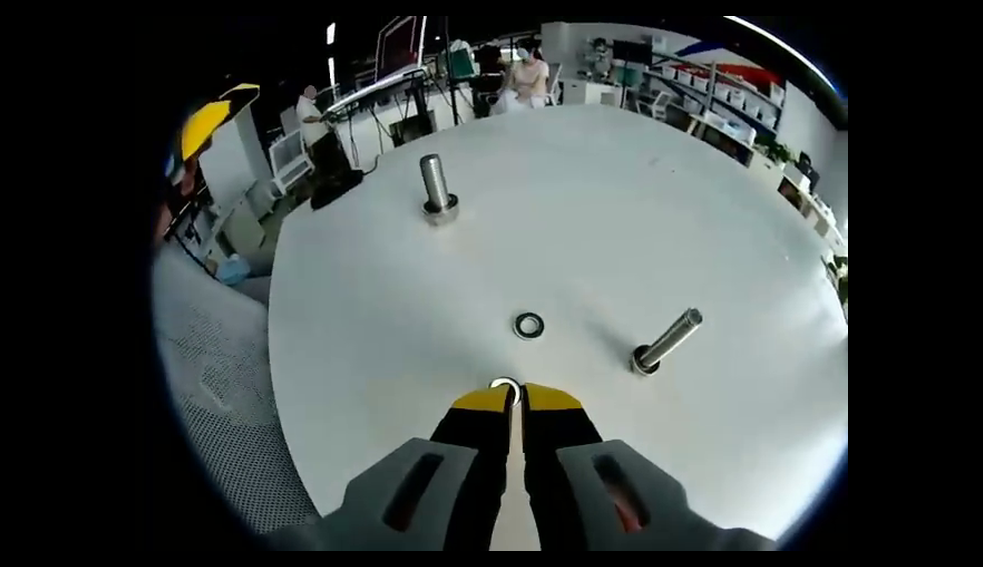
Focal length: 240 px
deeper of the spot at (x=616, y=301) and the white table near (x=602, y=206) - The white table near (x=602, y=206)
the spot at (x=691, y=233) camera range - 198 millimeters
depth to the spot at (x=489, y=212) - 224 millimeters
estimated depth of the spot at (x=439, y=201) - 202 millimeters
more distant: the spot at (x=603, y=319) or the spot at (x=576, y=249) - The spot at (x=576, y=249)
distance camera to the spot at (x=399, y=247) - 201 millimeters
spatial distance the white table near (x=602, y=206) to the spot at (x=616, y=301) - 120 millimeters
